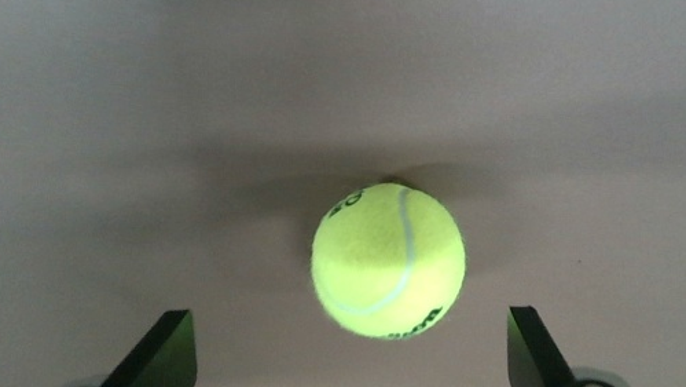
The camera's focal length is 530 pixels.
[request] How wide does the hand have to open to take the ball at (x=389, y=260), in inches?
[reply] Maybe 2.5 in.
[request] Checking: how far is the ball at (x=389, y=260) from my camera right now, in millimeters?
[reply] About 206 mm.
